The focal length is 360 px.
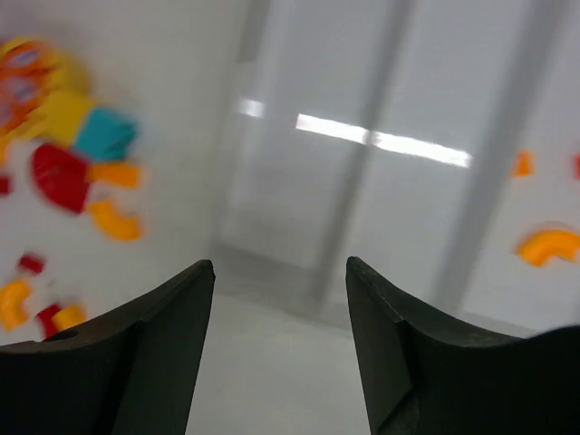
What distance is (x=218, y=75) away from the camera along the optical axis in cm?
23.8

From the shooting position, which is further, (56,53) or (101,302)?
(101,302)

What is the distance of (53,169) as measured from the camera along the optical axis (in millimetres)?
244

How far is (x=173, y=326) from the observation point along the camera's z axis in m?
0.100

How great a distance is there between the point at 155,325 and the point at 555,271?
0.258m

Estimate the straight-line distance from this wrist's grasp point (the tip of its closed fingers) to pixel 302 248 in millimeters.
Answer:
99

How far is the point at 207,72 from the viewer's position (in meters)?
0.238

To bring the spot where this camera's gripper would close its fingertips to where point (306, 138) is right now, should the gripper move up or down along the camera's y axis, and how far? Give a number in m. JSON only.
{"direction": "up", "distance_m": 0.073}

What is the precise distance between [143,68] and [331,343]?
235mm

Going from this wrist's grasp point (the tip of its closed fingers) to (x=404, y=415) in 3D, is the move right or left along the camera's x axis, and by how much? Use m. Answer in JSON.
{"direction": "right", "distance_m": 0.029}

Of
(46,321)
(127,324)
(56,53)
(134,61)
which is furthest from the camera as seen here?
(46,321)

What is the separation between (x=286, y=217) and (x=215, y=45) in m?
0.123

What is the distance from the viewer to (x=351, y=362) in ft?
0.868

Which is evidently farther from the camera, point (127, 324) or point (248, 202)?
point (248, 202)

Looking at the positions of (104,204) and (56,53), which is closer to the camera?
(56,53)

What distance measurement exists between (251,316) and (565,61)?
0.264 m

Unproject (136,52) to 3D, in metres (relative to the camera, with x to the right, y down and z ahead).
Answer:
(-0.105, -0.113, 0.239)

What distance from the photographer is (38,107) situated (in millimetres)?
214

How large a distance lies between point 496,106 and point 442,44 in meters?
0.051

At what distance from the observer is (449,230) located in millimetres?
237

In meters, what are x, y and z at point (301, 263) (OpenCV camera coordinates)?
(0.007, 0.030, 0.249)

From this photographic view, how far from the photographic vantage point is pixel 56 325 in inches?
10.48

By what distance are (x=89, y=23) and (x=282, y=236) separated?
0.194 metres

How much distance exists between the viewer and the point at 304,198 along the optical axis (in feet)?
0.790

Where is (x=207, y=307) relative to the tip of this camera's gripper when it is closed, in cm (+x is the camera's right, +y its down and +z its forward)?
(-2.8, 1.5, -1.0)

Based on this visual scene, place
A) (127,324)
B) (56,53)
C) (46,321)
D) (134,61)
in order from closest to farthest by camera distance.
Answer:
(127,324), (56,53), (134,61), (46,321)

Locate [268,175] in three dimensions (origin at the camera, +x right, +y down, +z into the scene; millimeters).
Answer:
(-15, -30, 240)
